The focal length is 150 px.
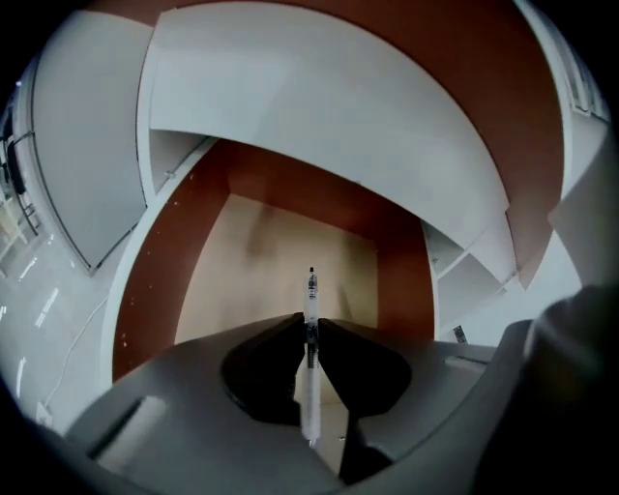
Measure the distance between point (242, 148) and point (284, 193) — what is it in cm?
8.3

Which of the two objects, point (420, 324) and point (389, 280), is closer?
point (420, 324)

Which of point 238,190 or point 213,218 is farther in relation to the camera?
point 238,190

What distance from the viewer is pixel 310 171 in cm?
17.1

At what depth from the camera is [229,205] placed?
0.200 m

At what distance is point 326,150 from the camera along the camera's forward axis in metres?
0.070

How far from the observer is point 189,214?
4.67 inches

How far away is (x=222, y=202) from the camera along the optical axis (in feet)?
0.622

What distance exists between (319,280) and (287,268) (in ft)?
0.158

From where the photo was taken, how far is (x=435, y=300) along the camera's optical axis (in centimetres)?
13.7

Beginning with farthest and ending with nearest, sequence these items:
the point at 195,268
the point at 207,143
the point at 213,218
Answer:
the point at 213,218 > the point at 195,268 > the point at 207,143

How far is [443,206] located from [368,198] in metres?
0.117

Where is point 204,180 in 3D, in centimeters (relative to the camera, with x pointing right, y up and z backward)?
(-10.9, 6.8, -12.7)

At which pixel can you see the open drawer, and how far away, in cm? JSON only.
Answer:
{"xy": [290, 251], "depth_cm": 20.6}

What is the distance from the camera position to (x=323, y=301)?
0.193 m

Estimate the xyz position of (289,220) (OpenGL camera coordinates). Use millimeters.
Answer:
(-30, 37, -225)

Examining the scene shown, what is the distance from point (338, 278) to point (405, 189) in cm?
15.9

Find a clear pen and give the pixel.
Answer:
(311, 305)

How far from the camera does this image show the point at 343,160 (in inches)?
2.88
